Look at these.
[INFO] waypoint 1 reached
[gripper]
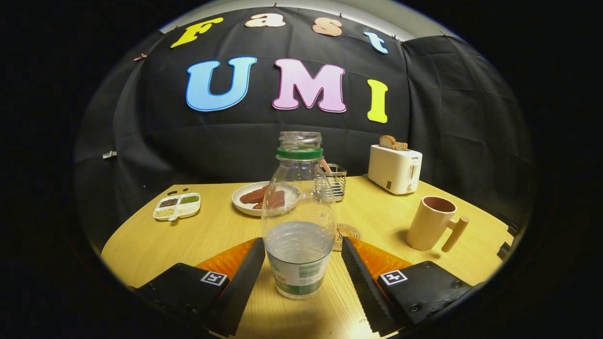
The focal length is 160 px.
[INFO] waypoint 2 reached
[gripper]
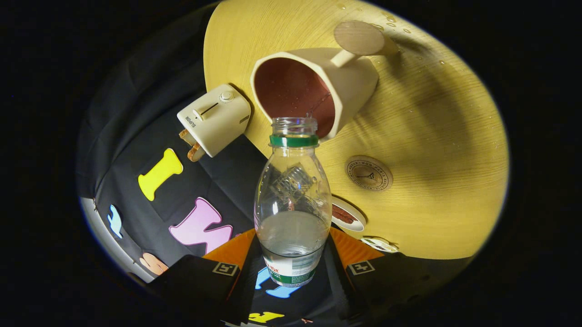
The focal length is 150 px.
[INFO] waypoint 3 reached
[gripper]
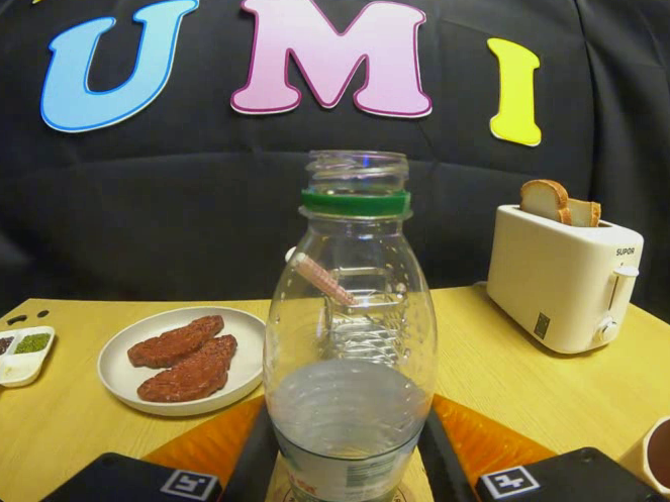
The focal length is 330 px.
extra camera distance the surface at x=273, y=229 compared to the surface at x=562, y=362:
230 mm.
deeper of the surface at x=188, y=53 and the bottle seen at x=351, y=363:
The surface at x=188, y=53.
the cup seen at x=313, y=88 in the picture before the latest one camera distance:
120 mm.
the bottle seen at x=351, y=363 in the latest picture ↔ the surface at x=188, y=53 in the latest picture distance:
574 mm.
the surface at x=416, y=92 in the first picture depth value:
814 mm.
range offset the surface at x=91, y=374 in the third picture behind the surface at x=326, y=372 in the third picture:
180 mm.
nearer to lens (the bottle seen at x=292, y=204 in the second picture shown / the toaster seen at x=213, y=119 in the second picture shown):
The bottle.
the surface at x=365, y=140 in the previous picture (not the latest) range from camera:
192 mm.
